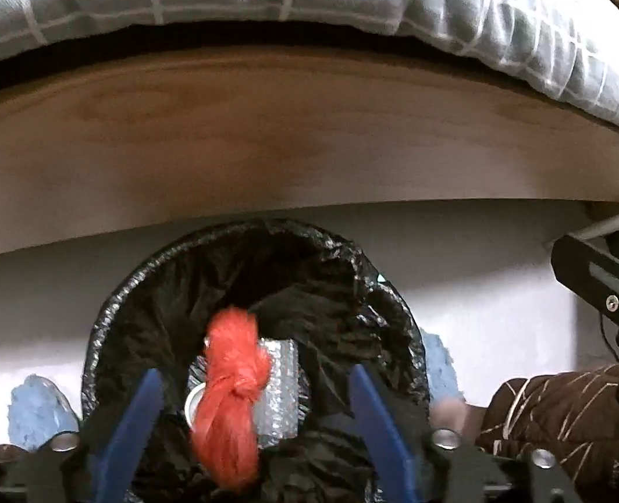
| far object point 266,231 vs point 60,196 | point 266,231 |
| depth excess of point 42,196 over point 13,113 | 6.8 centimeters |
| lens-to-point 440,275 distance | 62.6 centimeters |
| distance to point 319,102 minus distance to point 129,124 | 2.7 centimeters |
